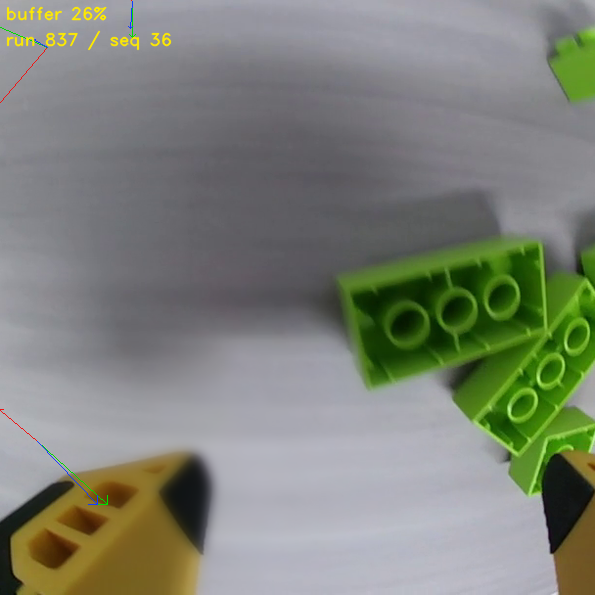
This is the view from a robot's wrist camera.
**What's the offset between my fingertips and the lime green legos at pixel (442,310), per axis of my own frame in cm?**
right: 2.4 cm, up: 2.2 cm and forward: 5.2 cm

